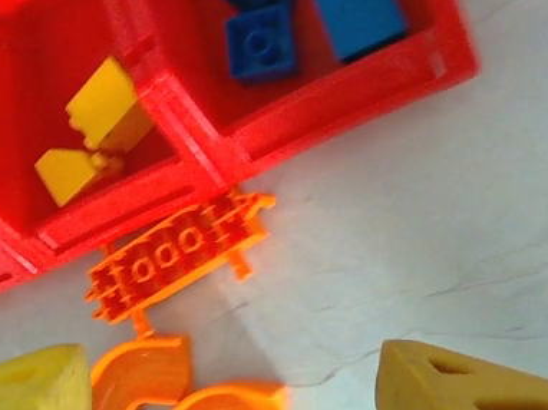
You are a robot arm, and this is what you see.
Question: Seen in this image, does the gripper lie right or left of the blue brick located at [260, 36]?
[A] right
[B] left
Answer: [B]

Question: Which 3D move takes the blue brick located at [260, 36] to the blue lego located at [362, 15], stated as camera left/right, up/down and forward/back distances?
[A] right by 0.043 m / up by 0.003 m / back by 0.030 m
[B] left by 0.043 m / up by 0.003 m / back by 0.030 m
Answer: [A]

